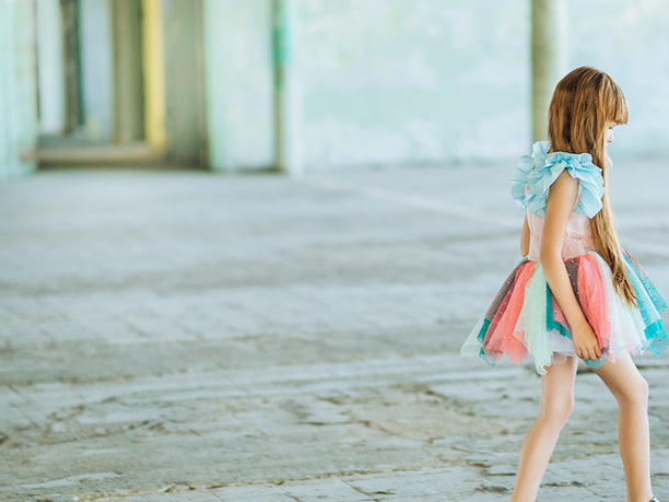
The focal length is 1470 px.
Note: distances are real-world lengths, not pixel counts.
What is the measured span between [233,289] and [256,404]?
3.44 meters

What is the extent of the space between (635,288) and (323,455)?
5.44 ft

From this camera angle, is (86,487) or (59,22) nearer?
(86,487)

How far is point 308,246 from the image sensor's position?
12110mm

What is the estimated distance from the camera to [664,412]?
6.17 m

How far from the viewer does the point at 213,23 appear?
19465 millimetres

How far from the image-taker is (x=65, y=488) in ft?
17.2

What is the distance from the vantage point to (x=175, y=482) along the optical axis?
17.4ft

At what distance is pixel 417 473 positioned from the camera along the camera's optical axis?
5.36 metres

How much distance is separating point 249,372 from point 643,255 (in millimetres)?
4597

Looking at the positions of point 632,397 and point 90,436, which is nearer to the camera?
point 632,397

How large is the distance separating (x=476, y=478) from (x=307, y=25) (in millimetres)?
14911

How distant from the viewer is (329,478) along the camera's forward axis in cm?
531

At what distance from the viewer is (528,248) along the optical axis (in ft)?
15.0

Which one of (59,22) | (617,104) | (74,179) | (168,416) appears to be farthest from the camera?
(59,22)

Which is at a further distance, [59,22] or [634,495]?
[59,22]

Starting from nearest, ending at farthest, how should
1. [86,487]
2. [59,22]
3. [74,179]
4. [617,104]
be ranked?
[617,104] → [86,487] → [74,179] → [59,22]

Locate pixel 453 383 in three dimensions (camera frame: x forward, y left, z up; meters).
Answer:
(6.93, -0.56, -0.62)

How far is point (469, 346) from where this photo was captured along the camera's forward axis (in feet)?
15.3

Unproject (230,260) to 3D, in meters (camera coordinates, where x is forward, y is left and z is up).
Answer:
(11.39, 0.80, -0.08)

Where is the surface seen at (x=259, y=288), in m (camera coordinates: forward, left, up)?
(9.98, 0.51, -0.25)

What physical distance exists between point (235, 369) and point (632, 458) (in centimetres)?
315

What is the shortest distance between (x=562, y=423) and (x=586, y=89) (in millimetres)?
1015
